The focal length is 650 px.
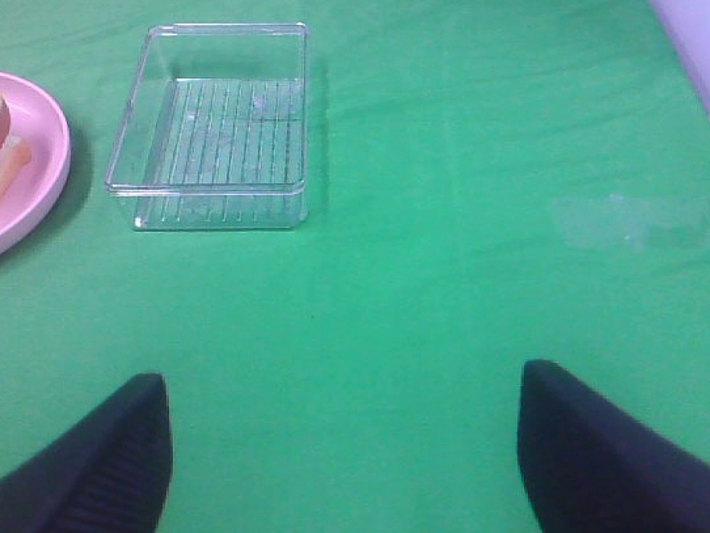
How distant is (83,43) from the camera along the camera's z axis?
23.33 inches

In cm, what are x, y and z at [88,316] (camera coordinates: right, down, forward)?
(-17.0, 3.2, 41.6)

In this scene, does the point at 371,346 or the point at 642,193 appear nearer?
the point at 371,346

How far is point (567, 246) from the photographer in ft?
1.516

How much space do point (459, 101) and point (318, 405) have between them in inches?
11.87

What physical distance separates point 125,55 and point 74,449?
0.565 meters

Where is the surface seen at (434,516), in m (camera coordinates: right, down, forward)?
(0.041, 0.129, 0.348)

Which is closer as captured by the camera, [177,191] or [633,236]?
[177,191]

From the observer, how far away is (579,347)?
412 millimetres

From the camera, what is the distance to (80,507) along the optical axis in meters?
0.081

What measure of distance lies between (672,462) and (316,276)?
1.183 feet

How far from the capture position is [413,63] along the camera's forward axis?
588mm

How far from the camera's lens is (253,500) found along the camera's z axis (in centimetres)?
35.0

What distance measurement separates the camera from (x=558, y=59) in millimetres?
597

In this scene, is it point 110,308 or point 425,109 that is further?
point 425,109

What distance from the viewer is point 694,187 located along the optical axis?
0.500 metres

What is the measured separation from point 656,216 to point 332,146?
0.246 m

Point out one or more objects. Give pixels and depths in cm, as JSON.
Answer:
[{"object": "tray", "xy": [220, 123], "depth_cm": 53.2}]
